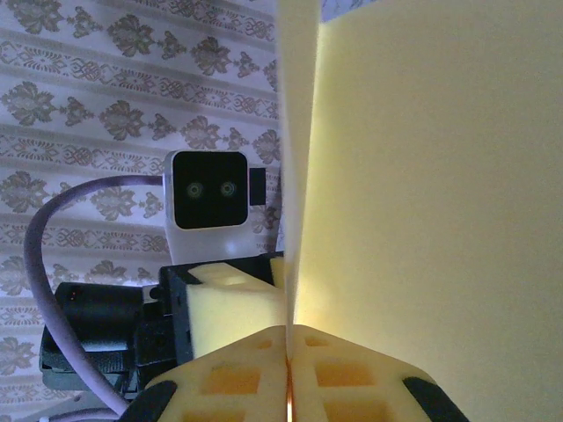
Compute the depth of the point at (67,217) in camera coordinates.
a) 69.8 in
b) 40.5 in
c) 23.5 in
c
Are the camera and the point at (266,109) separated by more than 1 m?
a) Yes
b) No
b
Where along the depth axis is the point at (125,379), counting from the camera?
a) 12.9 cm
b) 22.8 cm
b
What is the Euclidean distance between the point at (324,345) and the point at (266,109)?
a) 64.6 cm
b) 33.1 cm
a
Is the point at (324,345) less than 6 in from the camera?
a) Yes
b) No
a
